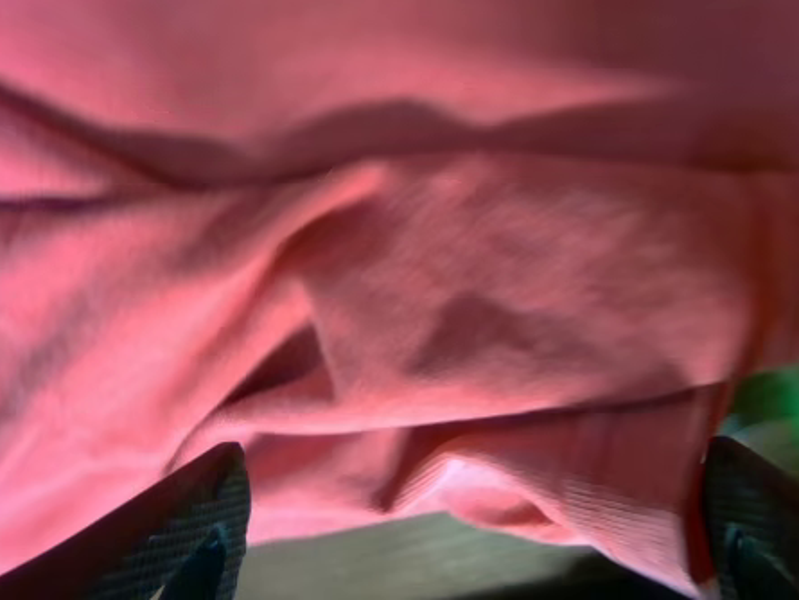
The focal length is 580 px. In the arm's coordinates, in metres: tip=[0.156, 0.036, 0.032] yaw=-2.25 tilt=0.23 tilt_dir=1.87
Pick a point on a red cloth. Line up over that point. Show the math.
Red cloth: pixel (386, 216)
Going straight down, the gripper lands at: (489, 367)
Error right in the image ≈ -0.024 m
Error up in the image ≈ 0.023 m
Image right, in the arm's axes = (cos(yaw), sin(yaw)) = (cos(-2.25), sin(-2.25)) = (-0.628, -0.778)
Image up, in the arm's axes = (-sin(yaw), cos(yaw)) = (0.778, -0.628)
Move = error right × image right + error up × image up = -0.024 × (-0.628, -0.778) + 0.023 × (0.778, -0.628) = (0.033, 0.004) m
New position = tip + move = (0.156, 0.036) + (0.033, 0.004) = (0.189, 0.040) m
Distance to move = √(0.033² + 0.004²) = 0.033 m
Lined up to begin with (within 0.02 m)? 0.033 ≥ 0.02, so no
